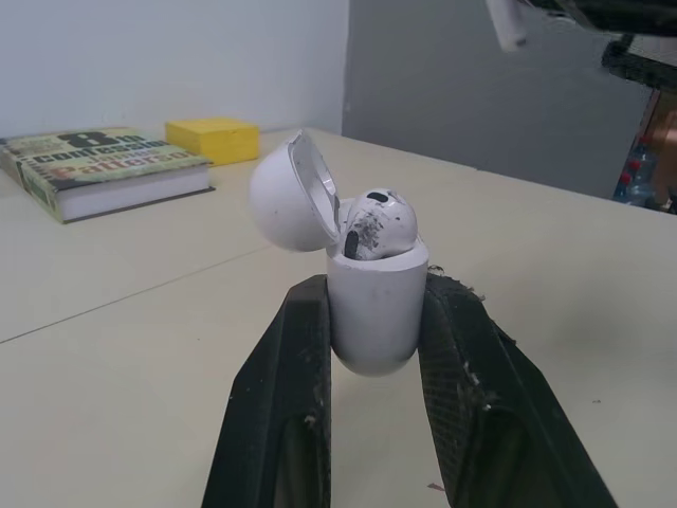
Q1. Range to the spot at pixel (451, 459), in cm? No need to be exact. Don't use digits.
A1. Seven centimetres.

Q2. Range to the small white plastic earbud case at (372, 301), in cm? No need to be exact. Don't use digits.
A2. Eight centimetres.

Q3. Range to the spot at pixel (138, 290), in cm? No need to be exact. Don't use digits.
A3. Thirty centimetres.

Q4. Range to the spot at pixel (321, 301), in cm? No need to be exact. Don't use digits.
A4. Eight centimetres.

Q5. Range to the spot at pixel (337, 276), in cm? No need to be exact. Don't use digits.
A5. Eight centimetres.

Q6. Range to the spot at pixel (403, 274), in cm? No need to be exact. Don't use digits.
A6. Eight centimetres.

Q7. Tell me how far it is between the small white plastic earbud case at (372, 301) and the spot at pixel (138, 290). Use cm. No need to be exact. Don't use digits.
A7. Twenty-seven centimetres.

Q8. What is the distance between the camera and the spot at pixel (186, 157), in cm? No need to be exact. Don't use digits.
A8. Fifty centimetres.

